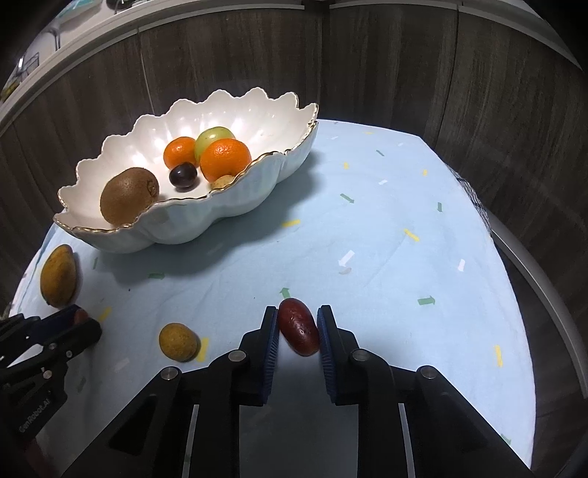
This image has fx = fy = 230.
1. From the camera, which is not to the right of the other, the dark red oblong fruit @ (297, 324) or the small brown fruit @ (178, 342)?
the small brown fruit
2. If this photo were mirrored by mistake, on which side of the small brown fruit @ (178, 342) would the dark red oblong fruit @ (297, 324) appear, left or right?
left
